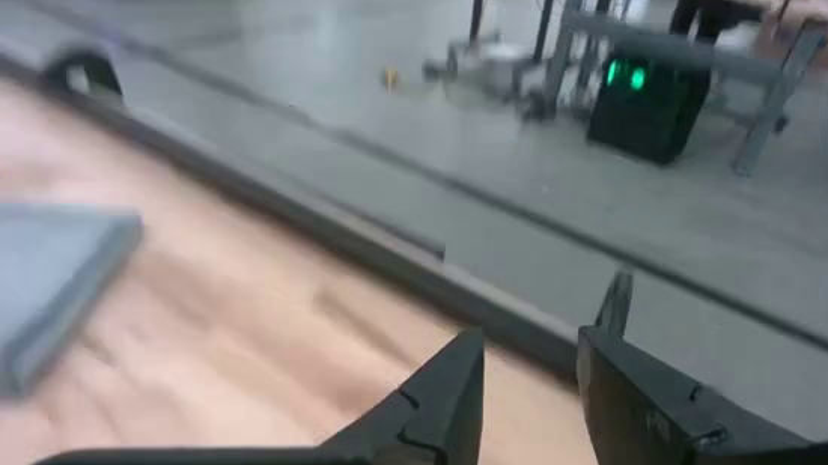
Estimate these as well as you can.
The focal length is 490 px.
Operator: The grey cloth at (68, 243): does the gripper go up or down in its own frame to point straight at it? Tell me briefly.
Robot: You'd move down.
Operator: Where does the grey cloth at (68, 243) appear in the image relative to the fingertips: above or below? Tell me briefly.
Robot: The grey cloth at (68, 243) appears above the fingertips in the image.
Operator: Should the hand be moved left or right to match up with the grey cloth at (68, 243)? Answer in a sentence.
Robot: From the hand's current position, the grey cloth is to the left.
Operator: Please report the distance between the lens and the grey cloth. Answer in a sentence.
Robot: The z-distance from the camera to the grey cloth is 31.6 centimeters.
